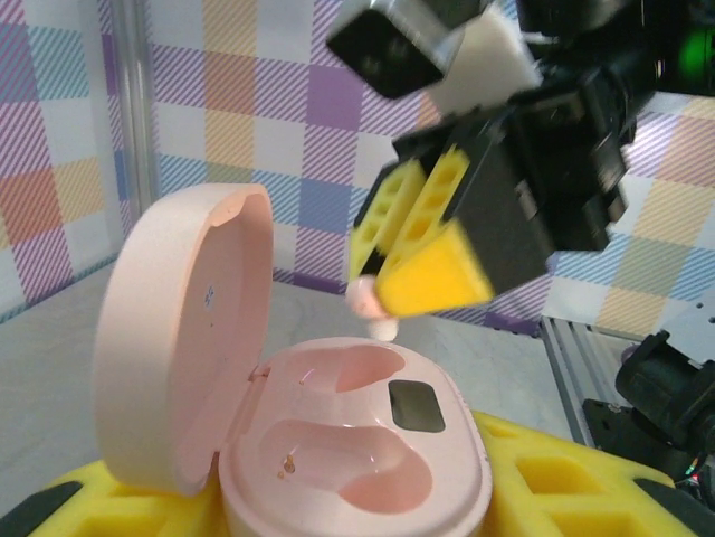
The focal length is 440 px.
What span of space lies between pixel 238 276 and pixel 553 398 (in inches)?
22.22

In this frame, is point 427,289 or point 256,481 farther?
point 427,289

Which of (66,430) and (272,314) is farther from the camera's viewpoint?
(272,314)

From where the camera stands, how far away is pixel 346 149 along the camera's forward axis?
2.323ft

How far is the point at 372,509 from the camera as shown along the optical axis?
5.7cm

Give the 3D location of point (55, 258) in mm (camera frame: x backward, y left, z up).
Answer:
(-650, 443, 16)

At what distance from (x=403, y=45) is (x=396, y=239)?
0.238 ft

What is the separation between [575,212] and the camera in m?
0.167

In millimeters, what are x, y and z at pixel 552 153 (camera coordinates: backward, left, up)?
(-163, -75, 43)

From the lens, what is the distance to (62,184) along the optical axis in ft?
2.097

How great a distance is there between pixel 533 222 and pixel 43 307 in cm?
65.5

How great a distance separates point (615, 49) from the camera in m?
0.207

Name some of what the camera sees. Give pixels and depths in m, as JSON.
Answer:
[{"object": "pink charging case", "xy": [335, 458], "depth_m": 0.065}]

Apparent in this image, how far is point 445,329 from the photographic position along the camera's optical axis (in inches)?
26.34

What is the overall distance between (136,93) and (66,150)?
156 mm

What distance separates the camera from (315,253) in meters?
0.793

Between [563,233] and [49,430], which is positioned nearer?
[563,233]

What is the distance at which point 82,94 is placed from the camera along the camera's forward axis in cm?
64.4
